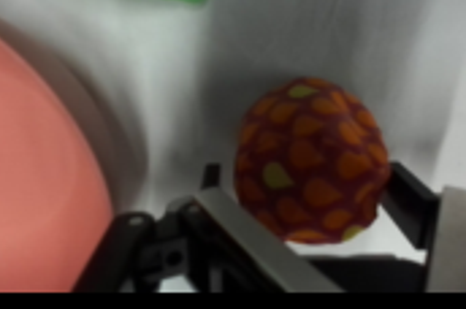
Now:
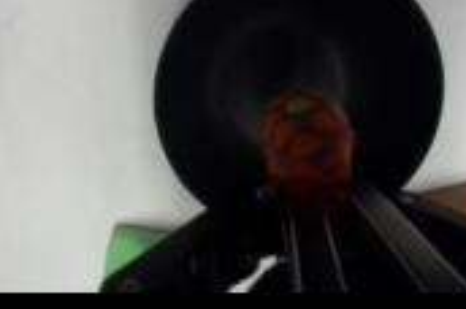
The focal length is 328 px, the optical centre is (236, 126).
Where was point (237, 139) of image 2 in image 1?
out of view
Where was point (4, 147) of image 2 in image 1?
out of view
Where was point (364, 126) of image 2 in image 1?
out of view
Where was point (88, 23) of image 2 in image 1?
out of view
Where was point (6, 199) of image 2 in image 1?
out of view
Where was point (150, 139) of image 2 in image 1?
out of view
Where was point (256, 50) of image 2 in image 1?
out of view
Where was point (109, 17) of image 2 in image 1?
out of view
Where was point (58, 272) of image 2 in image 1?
out of view
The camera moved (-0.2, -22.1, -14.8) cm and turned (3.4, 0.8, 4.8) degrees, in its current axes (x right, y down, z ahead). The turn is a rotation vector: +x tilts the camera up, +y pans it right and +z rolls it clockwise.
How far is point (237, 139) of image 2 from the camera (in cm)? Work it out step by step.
In image 1: out of view, so can't triangulate
Depth by eye ≈ 25.9 cm
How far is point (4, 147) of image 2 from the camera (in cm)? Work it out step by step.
In image 1: out of view, so can't triangulate
Depth by eye ≈ 25.8 cm
